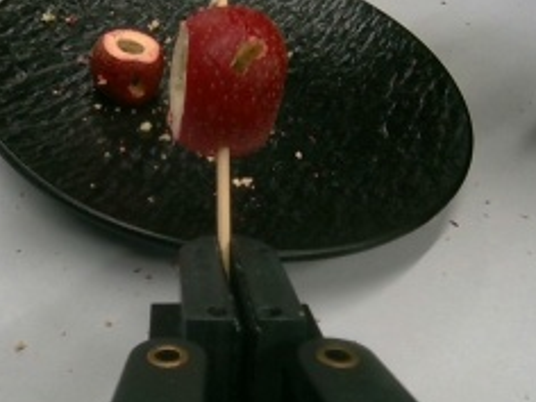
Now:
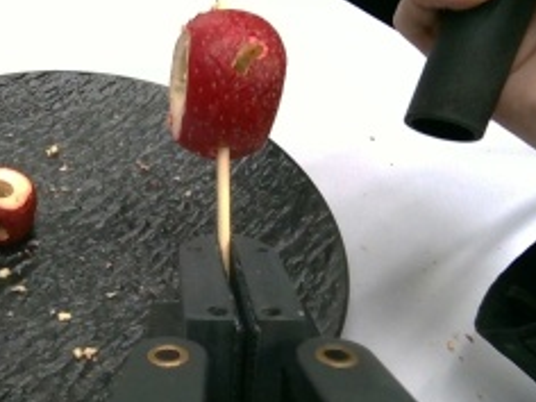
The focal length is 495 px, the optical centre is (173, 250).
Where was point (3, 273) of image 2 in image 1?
[146, 126]
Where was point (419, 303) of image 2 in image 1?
[523, 137]
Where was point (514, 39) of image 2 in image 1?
out of view
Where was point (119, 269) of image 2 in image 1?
hidden
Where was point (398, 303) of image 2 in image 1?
[504, 138]
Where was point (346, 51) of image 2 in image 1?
out of view
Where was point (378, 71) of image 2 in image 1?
out of view
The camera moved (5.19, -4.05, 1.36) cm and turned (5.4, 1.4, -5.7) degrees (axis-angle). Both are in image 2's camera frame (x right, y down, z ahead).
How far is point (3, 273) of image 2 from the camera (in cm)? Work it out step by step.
In image 1: (146, 126)
Lens distortion: small
Corrected for the turn = (146, 126) rotated by (-5.4, -1.4, 5.7) degrees = (144, 172)
Disparity in x = 144 − 3 = 141 px
Pixels from centre = 144 − 173 = -29 px
Depth = (focal length × move right − pixels from centre × move ahead) ÷ disparity = (495 × 5.19 − (-29) × 1.36) ÷ 141 = (2569.05 − (-39.44)) ÷ 141 = 2608.49 ÷ 141 = 18.5 cm
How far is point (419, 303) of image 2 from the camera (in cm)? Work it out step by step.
In image 1: (523, 137)
Lens distortion: small
Corrected for the turn = (523, 137) rotated by (-5.4, -1.4, 5.7) degrees = (508, 220)
Disparity in x = 508 − 419 = 89 px
Pixels from centre = 508 − 173 = 335 px
Depth = (focal length × move right − pixels from centre × move ahead) ÷ disparity = (495 × 5.19 − 335 × 1.36) ÷ 89 = (2569.05 − 455.6) ÷ 89 = 2113.45 ÷ 89 = 23.7 cm
